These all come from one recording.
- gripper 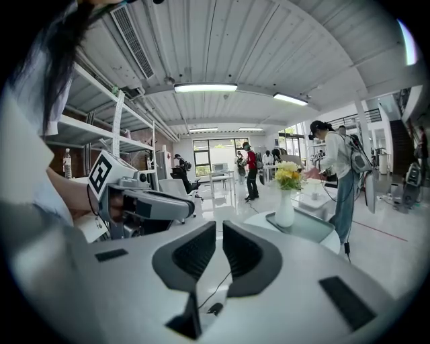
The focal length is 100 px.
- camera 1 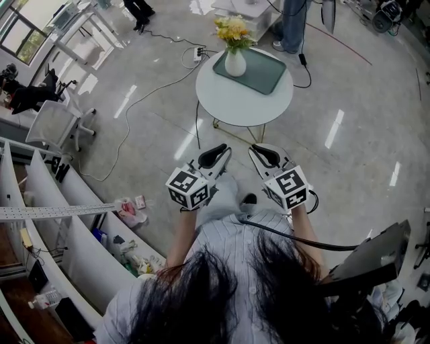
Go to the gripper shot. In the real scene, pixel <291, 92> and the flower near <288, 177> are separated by 323 centimetres, point to point.
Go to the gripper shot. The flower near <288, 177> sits 42 centimetres from the camera.
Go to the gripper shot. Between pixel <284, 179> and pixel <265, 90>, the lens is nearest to pixel <284, 179>.
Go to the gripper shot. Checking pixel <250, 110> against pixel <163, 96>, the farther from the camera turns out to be pixel <250, 110>.
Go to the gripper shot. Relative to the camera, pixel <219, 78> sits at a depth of 175 centimetres.
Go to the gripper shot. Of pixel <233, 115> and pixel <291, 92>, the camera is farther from pixel <233, 115>.
